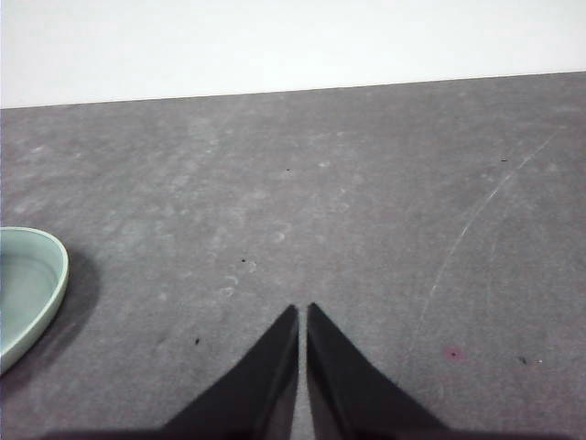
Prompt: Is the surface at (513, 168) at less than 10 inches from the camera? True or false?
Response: false

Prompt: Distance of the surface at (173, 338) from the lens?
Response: That's 10.8 inches.

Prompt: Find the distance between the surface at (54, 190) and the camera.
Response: The camera is 18.8 inches from the surface at (54, 190).

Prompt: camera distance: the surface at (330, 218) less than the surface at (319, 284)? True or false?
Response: false

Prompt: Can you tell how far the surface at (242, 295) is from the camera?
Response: 11.9 inches.

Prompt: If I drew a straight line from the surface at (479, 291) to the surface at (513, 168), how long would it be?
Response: About 7.7 inches, straight-line.

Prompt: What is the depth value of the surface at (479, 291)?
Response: Somewhere near 11.2 inches.

